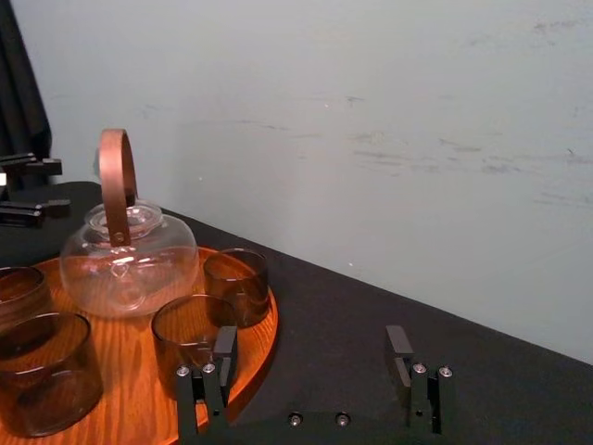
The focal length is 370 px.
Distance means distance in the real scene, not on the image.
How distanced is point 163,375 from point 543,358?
34.2 centimetres

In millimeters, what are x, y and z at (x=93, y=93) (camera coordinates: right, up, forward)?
(-429, 282, 754)

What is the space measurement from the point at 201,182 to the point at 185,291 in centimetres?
27.5

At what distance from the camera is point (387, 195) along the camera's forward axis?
425 mm

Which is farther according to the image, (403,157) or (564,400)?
(403,157)

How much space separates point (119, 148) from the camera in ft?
1.094

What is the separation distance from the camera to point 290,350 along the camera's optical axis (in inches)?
13.57

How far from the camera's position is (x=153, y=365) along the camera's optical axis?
317 millimetres

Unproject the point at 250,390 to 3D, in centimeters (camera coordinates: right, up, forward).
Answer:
(-3.8, -12.9, 28.9)

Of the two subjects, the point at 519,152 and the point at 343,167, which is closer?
the point at 519,152

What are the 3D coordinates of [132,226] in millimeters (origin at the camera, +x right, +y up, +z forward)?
(-167, 2, 368)

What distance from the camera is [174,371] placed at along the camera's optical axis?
0.889ft

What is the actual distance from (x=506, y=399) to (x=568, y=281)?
129 mm

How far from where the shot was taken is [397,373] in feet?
0.512

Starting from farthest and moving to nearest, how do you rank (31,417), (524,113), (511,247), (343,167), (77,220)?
(77,220) → (343,167) → (511,247) → (524,113) → (31,417)

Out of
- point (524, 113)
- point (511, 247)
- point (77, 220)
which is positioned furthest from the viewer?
point (77, 220)

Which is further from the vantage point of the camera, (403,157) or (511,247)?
(403,157)

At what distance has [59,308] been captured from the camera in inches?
15.37

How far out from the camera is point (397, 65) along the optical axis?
378 mm

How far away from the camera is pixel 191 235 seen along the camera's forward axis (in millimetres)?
418

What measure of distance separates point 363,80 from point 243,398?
34.0 cm

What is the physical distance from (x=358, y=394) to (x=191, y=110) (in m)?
0.490

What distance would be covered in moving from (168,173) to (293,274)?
0.346 m
